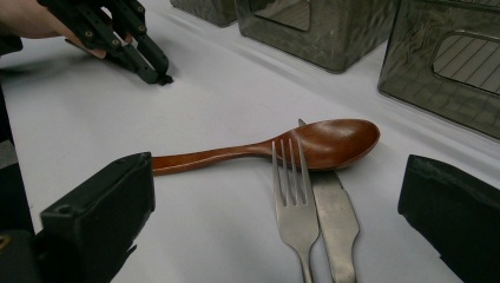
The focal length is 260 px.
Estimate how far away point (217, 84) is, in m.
0.255
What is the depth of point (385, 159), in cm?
16.8
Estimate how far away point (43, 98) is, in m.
0.290
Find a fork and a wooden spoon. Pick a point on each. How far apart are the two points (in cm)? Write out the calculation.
Fork: pixel (296, 205), depth ≈ 15.6 cm
Wooden spoon: pixel (337, 140), depth ≈ 16.1 cm
Gap in the image plane ≈ 4.8 cm
Depth gap = 16.1 - 15.6 = 0.5 cm
Straight-line distance = √(gap in the image plane² + depth gap²) = √(4.8² + 0.5²) = 4.8 cm
